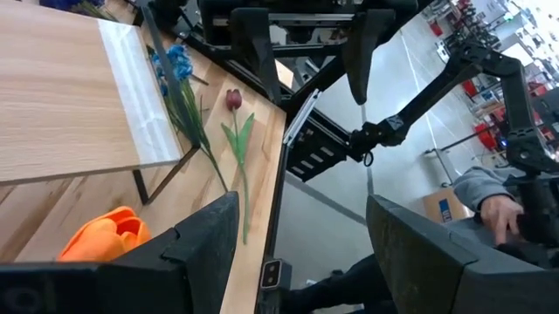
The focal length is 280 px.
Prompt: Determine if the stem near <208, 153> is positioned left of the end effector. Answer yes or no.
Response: yes

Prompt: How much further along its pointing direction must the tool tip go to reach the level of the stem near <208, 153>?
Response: approx. 40.1 centimeters

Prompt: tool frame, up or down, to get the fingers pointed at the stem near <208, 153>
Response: down

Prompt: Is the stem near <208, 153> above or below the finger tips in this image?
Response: above

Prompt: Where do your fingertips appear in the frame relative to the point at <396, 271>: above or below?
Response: above

